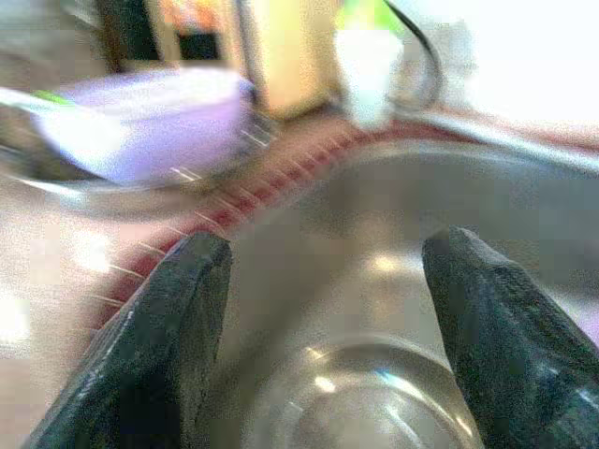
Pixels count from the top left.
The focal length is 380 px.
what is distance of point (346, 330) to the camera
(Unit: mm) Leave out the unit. 312
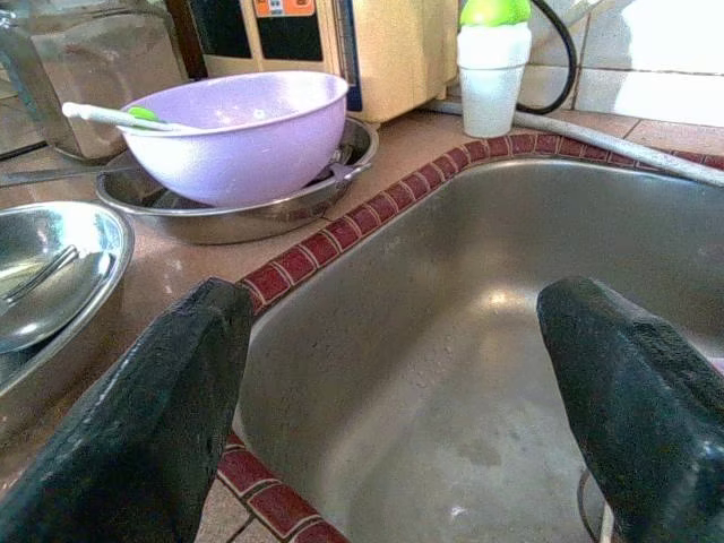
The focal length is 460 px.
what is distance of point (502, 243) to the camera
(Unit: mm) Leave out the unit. 346
